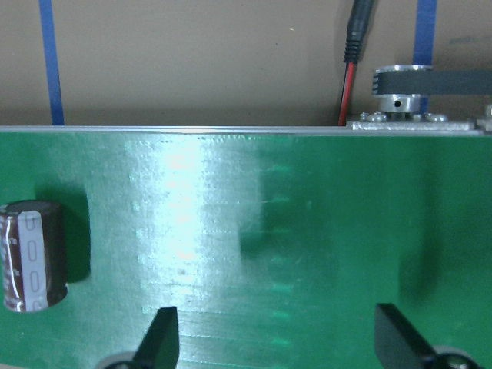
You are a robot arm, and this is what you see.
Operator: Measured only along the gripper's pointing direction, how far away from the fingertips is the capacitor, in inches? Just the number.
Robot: 1.0
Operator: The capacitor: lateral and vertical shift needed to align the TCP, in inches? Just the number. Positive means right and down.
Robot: (-4.8, -0.9)
